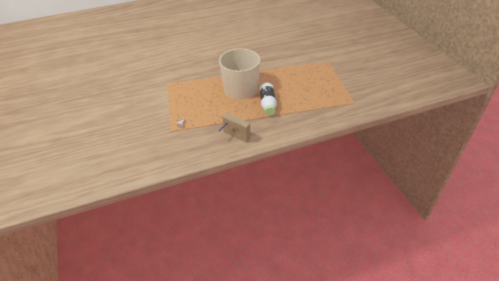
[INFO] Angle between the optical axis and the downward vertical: 45°
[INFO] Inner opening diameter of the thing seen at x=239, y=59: 11.9 centimetres
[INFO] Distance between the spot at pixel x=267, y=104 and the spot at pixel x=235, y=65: 20.4 centimetres
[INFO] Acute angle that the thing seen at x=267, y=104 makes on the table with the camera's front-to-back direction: 3°
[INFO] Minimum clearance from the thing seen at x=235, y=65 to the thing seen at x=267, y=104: 1.1 centimetres
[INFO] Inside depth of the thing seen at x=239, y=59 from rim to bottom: 10.4 centimetres
